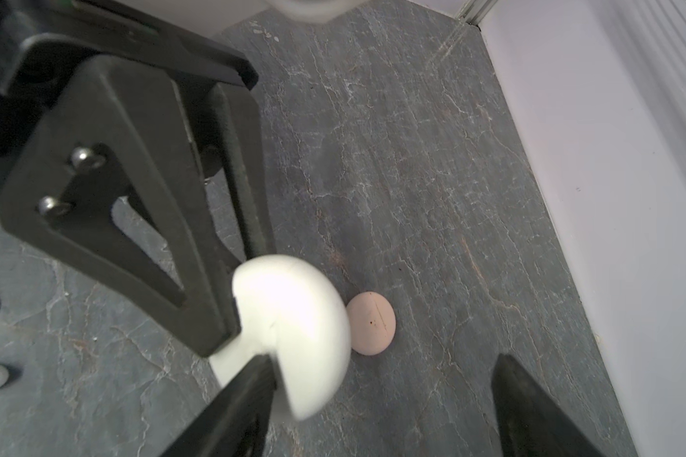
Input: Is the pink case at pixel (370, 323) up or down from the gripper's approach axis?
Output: down
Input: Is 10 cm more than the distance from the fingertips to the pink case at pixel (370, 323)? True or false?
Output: false
